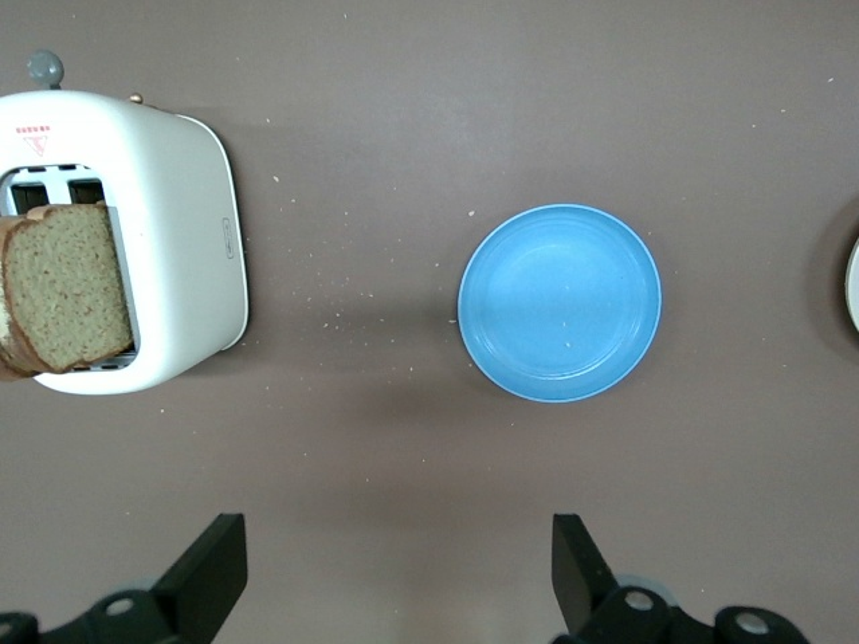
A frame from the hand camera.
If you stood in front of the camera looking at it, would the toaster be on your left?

No.

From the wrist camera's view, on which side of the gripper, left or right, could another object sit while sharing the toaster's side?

Left.

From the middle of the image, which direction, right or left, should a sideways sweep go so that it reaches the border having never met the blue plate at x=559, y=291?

Left.

